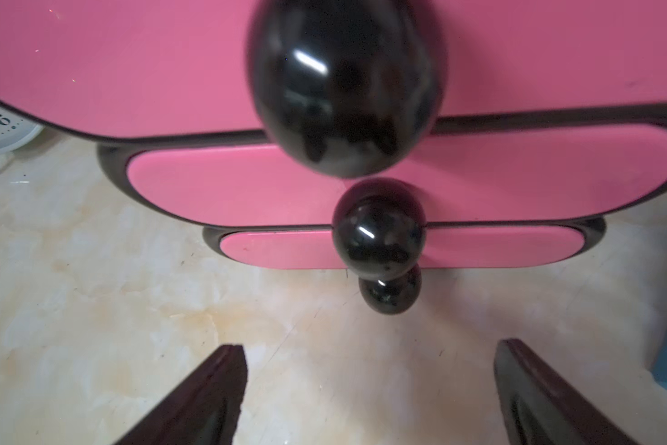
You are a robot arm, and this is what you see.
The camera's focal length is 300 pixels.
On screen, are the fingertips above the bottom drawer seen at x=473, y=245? No.
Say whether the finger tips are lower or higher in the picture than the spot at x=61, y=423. In the picture, the finger tips appear higher than the spot at x=61, y=423.
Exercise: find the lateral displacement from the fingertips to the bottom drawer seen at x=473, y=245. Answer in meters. Estimate: 0.048 m to the right.
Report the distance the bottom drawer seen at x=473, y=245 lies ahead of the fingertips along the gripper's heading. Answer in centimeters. 5.1 cm more.
